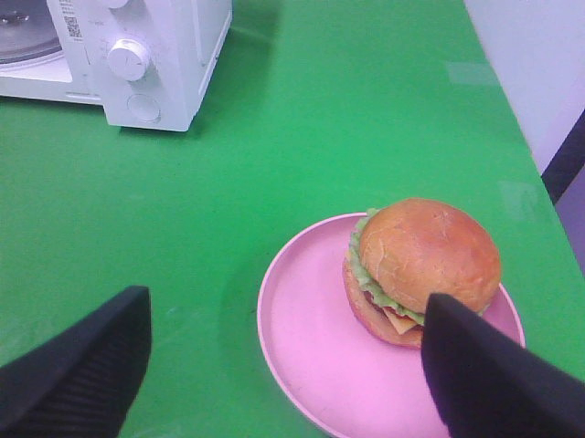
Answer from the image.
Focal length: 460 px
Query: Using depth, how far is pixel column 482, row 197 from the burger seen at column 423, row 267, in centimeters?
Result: 21.9 centimetres.
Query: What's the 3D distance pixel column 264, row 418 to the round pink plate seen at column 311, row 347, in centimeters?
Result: 6.3 centimetres.
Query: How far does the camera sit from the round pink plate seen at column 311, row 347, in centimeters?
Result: 36.8 centimetres.
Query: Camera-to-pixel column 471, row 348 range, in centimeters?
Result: 10.2 centimetres.
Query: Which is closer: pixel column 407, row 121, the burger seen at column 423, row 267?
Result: The burger seen at column 423, row 267.
